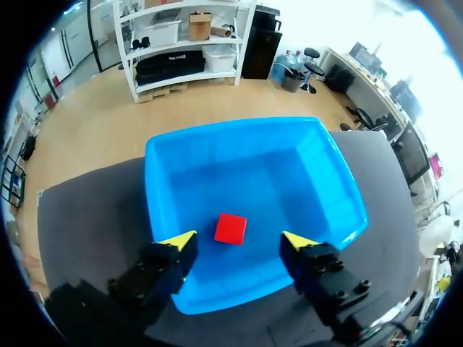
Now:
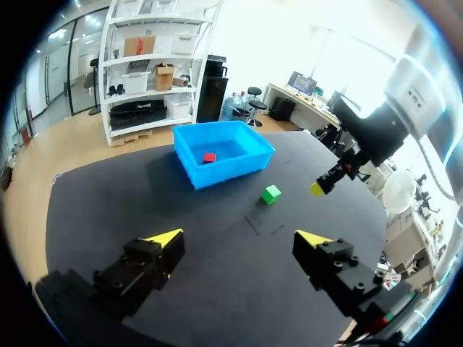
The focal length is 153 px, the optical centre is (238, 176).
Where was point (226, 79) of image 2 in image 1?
[279, 34]
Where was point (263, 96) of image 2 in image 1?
[321, 60]
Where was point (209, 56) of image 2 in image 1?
[258, 7]
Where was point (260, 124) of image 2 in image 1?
[314, 91]
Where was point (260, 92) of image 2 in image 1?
[317, 56]
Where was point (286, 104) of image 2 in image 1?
[345, 75]
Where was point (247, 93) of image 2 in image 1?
[303, 54]
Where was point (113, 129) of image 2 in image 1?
[139, 84]
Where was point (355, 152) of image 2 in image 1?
moved
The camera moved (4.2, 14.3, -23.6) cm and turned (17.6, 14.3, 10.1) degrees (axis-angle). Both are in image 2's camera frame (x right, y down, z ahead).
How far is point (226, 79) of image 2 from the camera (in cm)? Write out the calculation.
Same point in image 1: (279, 34)
Lens distortion: too large to triangulate
Depth ≈ 169.8 cm
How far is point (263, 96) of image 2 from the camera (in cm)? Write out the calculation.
Same point in image 1: (321, 60)
Lens distortion: too large to triangulate
Depth ≈ 250.6 cm
